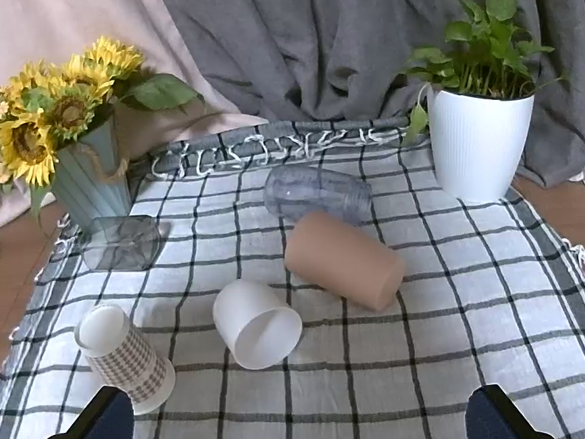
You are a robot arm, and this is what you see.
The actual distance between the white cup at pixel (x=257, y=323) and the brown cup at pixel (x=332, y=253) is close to 0.10 metres.
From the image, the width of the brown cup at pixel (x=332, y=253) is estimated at 0.07 metres.
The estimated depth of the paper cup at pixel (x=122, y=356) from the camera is 0.31 metres.
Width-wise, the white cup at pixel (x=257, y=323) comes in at 0.06 metres.
